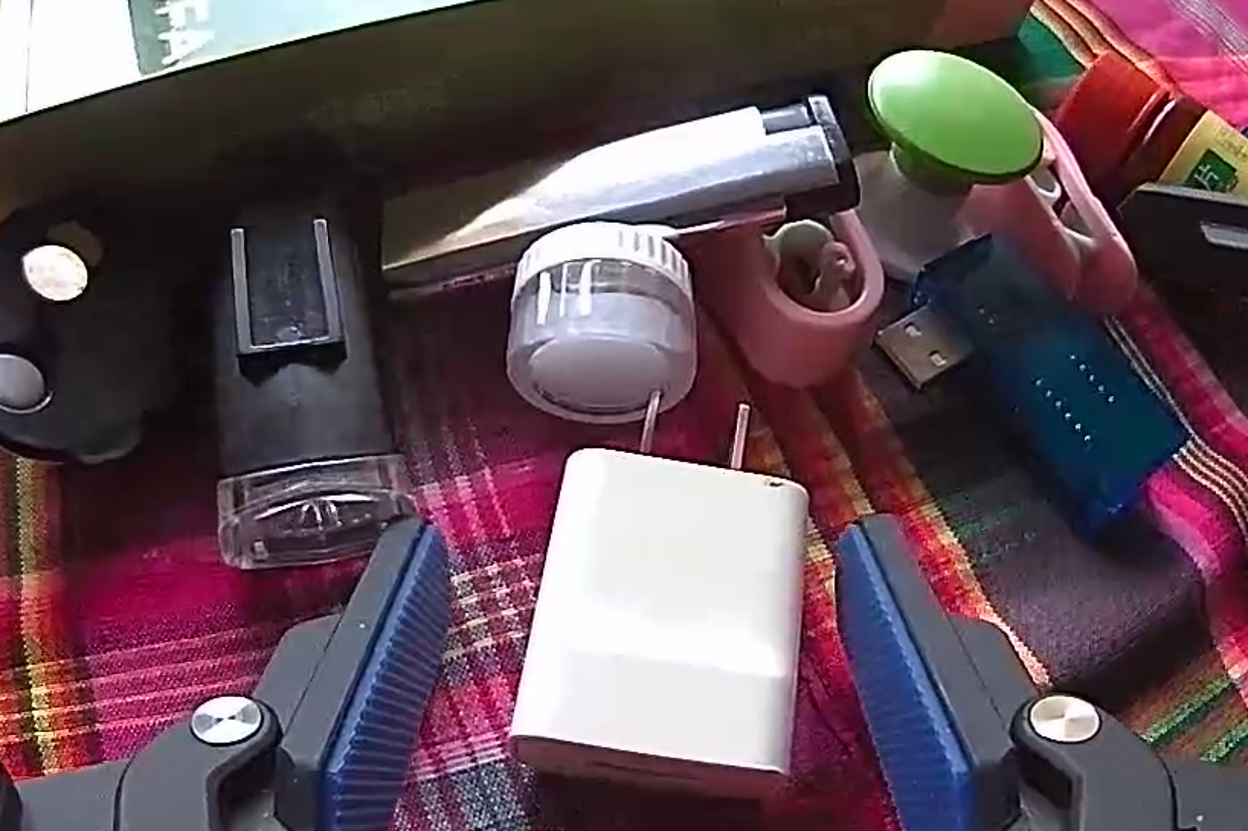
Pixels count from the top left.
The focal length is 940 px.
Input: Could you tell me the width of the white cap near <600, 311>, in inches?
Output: 1.0 inches
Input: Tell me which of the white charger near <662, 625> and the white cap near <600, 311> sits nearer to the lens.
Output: The white charger
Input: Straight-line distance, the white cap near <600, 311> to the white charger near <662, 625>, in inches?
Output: 1.7 inches
